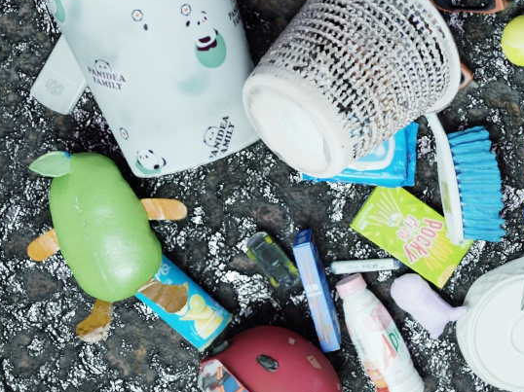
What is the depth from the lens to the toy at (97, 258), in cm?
114.5
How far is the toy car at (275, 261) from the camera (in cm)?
125.4
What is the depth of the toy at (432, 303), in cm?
126.9
